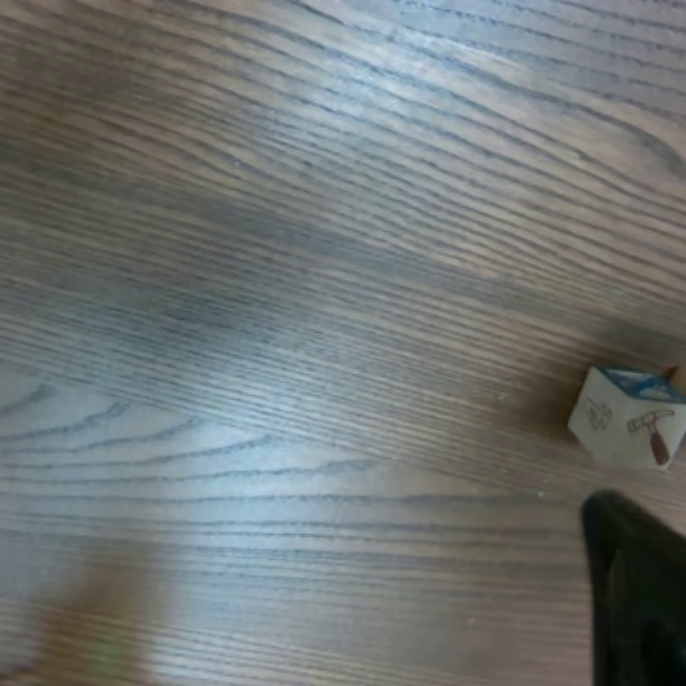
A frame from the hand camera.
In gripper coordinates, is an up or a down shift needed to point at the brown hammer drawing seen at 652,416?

Down.

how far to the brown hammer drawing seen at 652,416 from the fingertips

202 millimeters.

